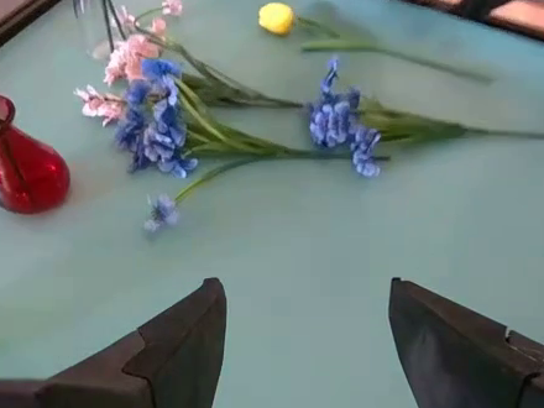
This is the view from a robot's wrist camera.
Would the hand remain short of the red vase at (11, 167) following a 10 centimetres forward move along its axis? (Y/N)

Y.

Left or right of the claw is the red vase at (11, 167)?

Left.

